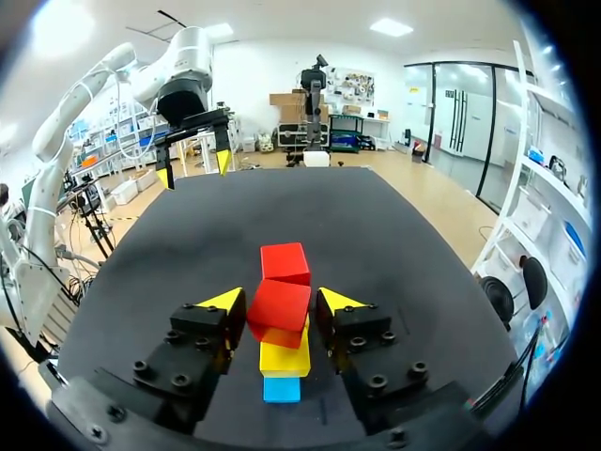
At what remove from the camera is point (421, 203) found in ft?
6.415

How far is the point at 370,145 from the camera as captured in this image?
3.849m

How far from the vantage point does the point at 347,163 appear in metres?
3.120

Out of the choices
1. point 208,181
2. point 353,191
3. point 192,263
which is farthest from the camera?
point 208,181

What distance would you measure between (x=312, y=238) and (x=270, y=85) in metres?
4.132

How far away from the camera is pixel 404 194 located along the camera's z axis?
7.071ft

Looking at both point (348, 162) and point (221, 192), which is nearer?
point (221, 192)

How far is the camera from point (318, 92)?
199.7cm

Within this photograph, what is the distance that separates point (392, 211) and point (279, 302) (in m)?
0.390

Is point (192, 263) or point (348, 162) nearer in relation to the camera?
point (192, 263)

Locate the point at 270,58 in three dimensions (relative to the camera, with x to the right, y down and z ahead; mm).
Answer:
(-343, -3268, 3065)

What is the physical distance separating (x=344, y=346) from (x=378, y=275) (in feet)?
0.743

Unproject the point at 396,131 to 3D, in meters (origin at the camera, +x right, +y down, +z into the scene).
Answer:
(2.647, -2.137, 3.960)

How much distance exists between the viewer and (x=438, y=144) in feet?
9.704

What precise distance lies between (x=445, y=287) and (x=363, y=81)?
472.7cm

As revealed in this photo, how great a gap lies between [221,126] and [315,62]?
14.103 ft

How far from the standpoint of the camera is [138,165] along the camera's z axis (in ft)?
9.955

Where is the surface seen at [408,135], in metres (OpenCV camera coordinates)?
(2.824, -1.955, 3.746)

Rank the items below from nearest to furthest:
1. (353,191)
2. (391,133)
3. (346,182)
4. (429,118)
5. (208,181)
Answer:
(353,191) → (346,182) → (208,181) → (429,118) → (391,133)

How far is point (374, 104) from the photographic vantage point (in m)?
3.681

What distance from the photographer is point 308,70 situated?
1896 mm

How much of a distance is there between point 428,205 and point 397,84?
348.5cm

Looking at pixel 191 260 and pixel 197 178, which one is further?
pixel 197 178
